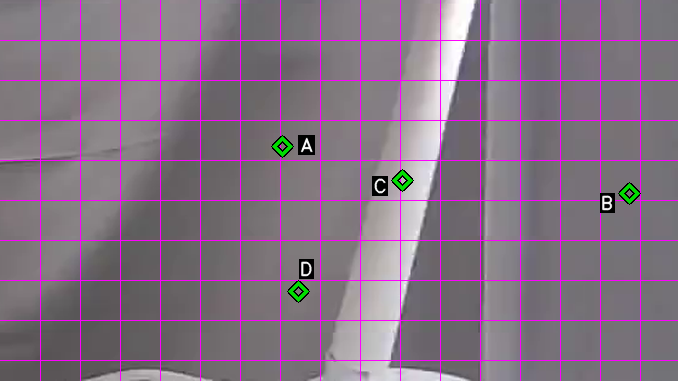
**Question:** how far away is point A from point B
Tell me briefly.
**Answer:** approx 45 cm

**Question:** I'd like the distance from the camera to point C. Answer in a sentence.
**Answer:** It's 58 cm away.

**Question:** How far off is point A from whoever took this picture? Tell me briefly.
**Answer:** About 149 cm.

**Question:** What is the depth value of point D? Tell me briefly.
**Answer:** Roughly 152 cm.

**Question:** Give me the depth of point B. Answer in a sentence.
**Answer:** Its depth is about 150 cm.

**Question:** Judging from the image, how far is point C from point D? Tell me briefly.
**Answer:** Roughly 95 cm.

